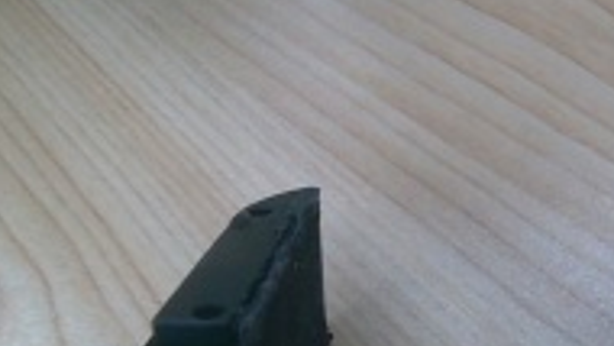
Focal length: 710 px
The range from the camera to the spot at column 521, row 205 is 112 mm.
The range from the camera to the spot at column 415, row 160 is 121 mm.
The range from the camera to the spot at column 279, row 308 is 73 mm.
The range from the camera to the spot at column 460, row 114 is 124 mm.
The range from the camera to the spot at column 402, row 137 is 124 mm.
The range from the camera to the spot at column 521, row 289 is 105 mm.
